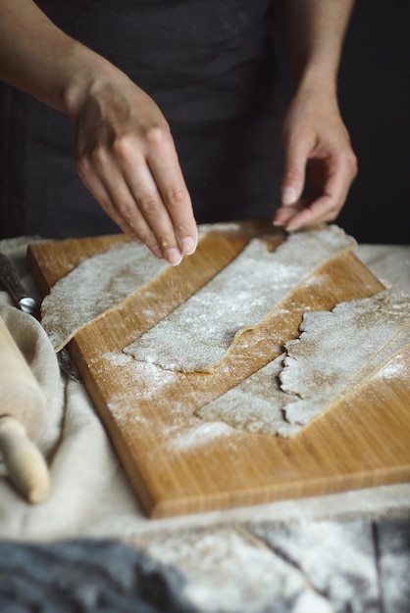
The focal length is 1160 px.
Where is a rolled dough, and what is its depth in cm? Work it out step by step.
Location: (235, 300)
Edges: (143, 360), (337, 227)
Apparent size = sqrt((337 - 143)^2 + (360 - 227)^2) = 235 px
True size ≈ 21.0 cm
Depth = focal length * true size / apparent size = 1160 * 21.0 / 235 = 103.7 cm
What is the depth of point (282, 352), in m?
0.964
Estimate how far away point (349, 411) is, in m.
0.889
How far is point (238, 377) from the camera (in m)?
0.929
